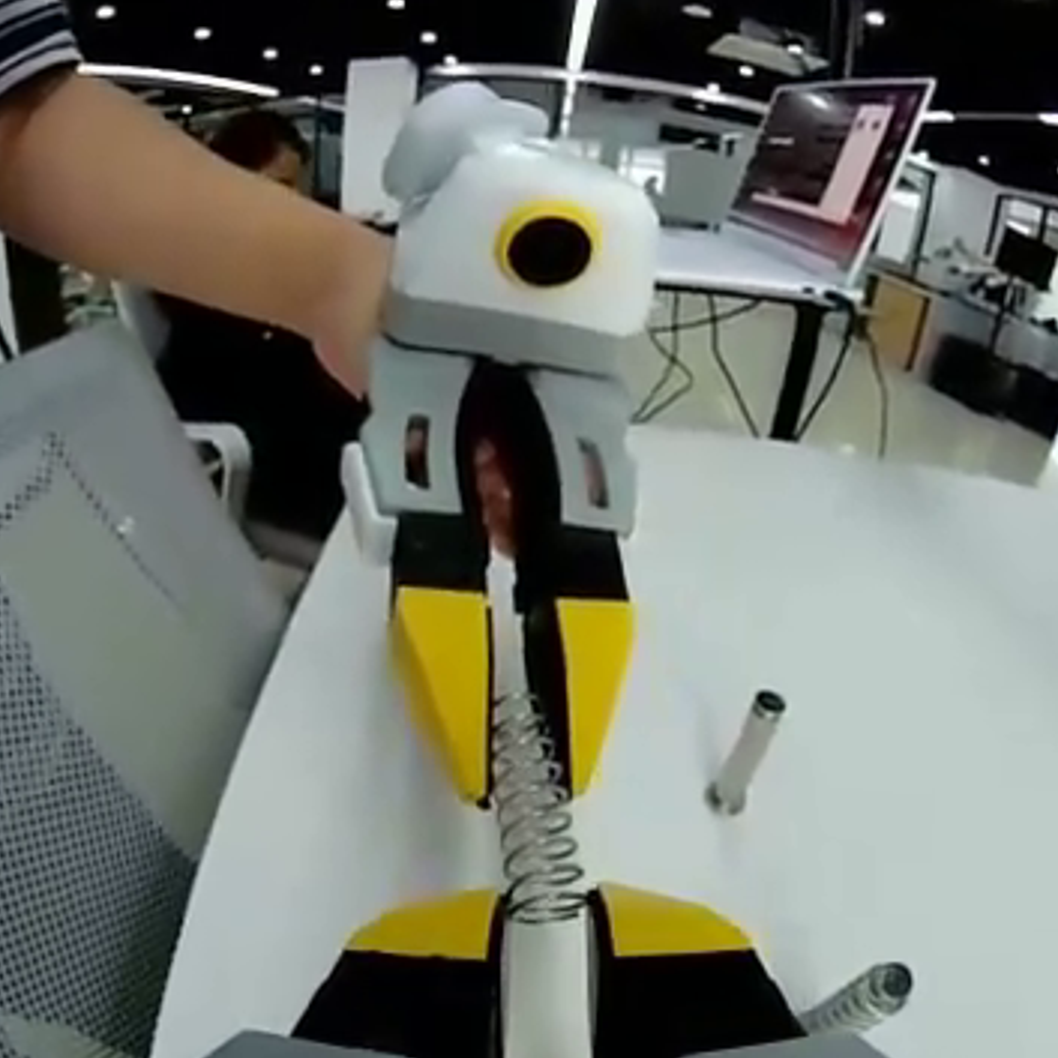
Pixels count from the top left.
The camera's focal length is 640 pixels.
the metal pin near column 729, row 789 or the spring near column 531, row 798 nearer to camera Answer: The spring is closer.
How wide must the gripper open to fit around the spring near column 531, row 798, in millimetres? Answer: Looks like 15 mm.
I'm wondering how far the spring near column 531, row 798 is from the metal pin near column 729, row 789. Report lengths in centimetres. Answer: 12.7 cm
